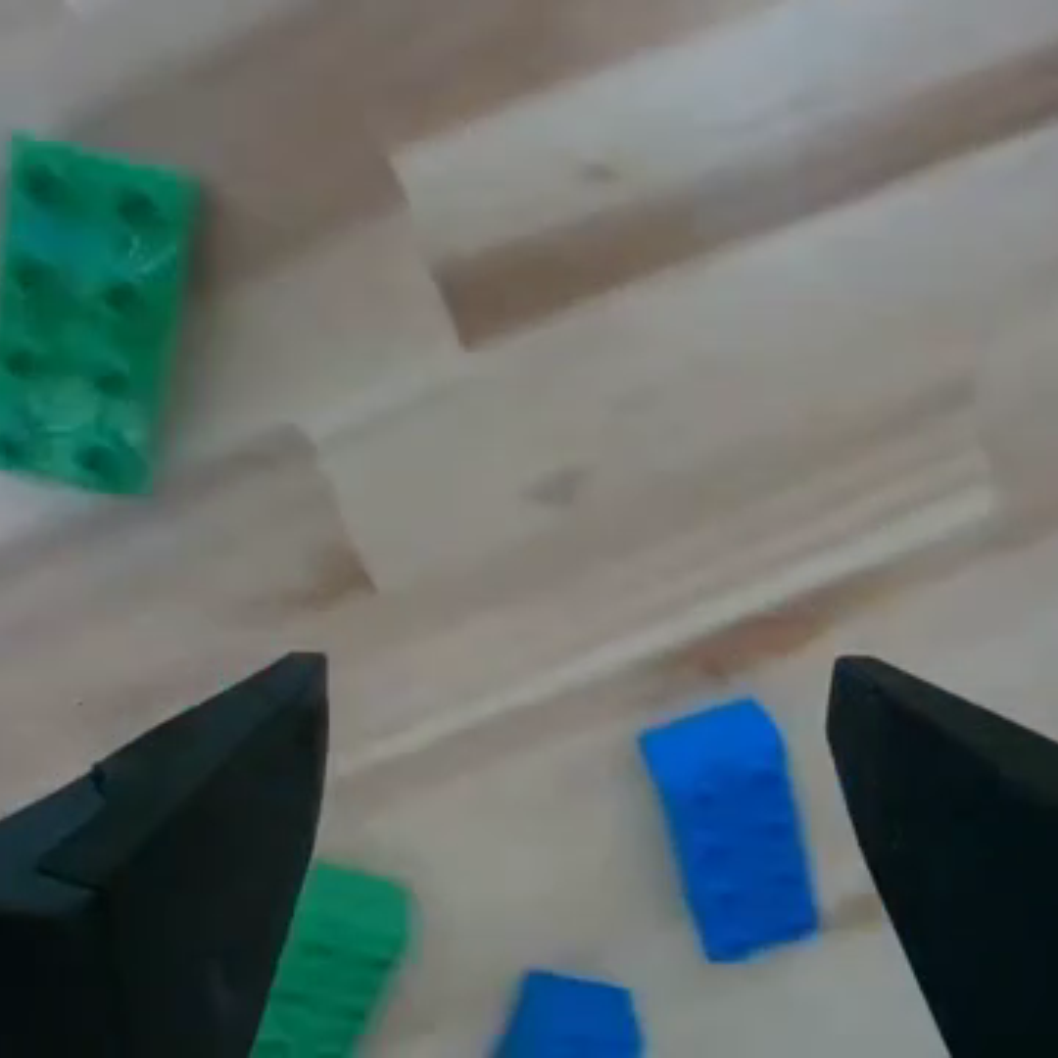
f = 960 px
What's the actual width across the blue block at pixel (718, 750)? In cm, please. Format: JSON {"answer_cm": 3.2}
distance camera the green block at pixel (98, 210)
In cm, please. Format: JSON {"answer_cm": 17.4}
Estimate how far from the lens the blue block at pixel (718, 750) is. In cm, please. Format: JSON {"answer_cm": 23.5}
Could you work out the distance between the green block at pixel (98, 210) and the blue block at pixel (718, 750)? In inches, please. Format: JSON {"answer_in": 7.1}
